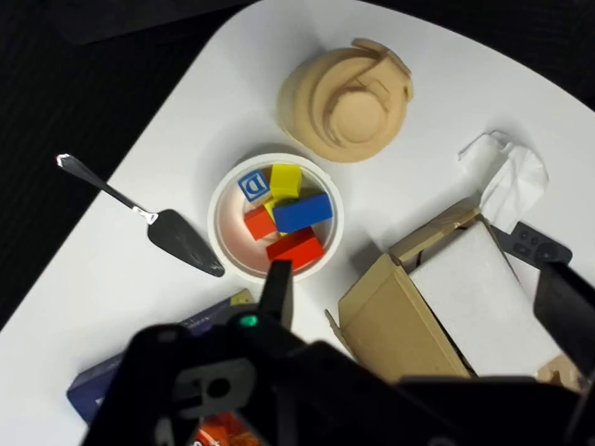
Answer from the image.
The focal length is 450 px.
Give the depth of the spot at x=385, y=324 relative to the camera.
About 22 in.
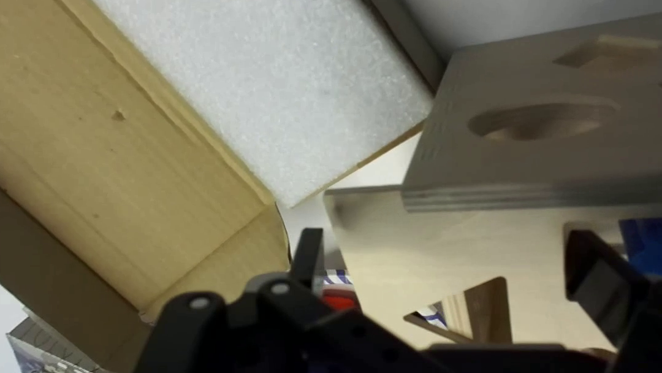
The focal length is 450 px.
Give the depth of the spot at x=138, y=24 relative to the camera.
About 10 in.
